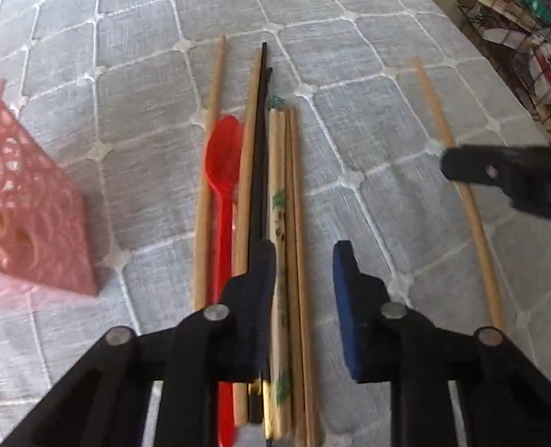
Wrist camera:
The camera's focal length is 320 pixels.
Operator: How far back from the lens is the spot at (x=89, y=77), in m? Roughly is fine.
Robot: 0.19 meters
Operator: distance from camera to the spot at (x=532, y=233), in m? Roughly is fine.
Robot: 0.18 meters
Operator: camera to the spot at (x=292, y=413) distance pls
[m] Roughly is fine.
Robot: 0.15 meters
